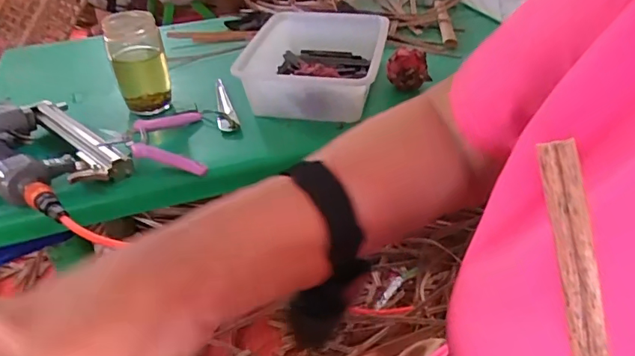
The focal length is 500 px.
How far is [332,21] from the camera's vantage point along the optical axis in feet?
3.08

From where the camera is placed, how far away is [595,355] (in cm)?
15.0

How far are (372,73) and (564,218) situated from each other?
0.57 metres

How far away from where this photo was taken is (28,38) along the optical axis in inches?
90.96

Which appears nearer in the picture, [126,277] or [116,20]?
[126,277]

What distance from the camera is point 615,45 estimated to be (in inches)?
7.25

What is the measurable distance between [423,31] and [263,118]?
0.49 meters

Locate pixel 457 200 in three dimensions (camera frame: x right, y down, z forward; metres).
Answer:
(0.098, 0.015, 0.346)

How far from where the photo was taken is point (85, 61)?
3.724 ft

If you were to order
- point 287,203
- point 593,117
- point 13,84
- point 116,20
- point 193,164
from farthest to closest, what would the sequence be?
point 13,84 > point 116,20 > point 193,164 > point 287,203 > point 593,117

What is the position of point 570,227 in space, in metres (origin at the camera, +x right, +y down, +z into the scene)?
(0.075, 0.015, 0.147)

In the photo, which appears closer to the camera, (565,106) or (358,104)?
(565,106)

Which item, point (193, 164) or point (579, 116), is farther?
point (193, 164)

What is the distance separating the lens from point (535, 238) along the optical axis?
0.680ft

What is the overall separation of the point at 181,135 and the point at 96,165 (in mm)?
132

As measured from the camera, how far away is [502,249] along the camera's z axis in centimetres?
22.9

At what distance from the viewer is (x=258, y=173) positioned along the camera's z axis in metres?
0.65

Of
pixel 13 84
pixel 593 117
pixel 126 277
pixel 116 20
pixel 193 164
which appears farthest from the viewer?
pixel 13 84

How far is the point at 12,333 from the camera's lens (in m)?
0.20

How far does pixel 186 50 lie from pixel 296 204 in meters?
0.84

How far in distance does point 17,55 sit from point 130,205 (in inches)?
26.97

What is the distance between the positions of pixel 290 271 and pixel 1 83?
1.12m

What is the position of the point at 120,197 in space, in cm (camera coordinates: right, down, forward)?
(-24.5, 2.5, 62.3)
